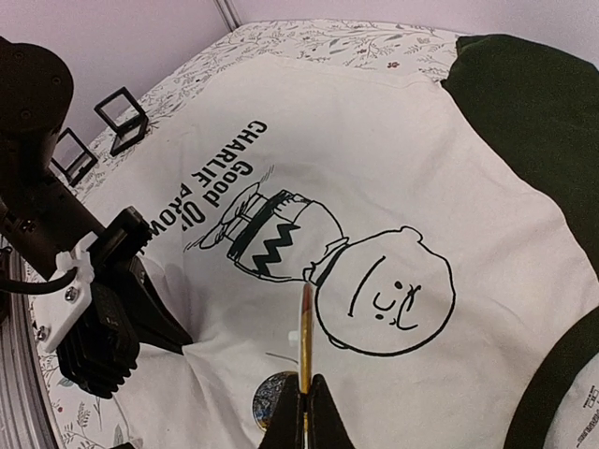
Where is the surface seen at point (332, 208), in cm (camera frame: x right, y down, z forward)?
(2.5, -1.2, 25.5)

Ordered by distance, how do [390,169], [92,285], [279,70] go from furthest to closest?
[279,70], [390,169], [92,285]

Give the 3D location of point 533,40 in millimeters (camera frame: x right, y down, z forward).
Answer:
(318, -249, 304)

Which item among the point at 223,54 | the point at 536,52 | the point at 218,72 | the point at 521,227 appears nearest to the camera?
the point at 521,227

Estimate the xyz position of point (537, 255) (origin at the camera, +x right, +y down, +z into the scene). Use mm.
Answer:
(160, 22, 175)

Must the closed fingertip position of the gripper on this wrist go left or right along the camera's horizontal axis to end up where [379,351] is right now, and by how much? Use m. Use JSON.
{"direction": "right", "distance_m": 0.046}

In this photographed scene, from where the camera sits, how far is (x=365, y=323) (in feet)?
0.63

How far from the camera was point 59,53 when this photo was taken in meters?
0.47

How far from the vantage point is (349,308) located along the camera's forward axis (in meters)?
0.20

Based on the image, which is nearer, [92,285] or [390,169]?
[92,285]

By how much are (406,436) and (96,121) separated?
77.1 centimetres

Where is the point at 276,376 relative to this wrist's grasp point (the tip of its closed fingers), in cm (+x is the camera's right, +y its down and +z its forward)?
(-1.7, 4.5, 9.4)

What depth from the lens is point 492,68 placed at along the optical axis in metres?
0.29

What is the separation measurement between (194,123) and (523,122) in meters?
0.41

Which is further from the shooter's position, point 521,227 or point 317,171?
point 317,171

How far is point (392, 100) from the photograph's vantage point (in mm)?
317

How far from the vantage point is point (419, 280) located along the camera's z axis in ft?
0.64

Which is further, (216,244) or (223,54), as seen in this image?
(223,54)

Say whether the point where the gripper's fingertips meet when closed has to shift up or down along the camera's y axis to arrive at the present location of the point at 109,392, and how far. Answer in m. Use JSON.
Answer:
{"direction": "down", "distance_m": 0.018}

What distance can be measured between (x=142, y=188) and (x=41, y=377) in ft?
0.87

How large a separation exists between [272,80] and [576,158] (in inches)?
15.29

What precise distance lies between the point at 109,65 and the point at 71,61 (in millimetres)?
92

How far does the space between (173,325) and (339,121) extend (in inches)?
9.82

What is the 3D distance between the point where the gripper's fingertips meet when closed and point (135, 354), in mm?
70

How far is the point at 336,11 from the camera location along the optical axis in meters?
0.51

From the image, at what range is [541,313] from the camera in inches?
6.05

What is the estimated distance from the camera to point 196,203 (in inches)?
12.37
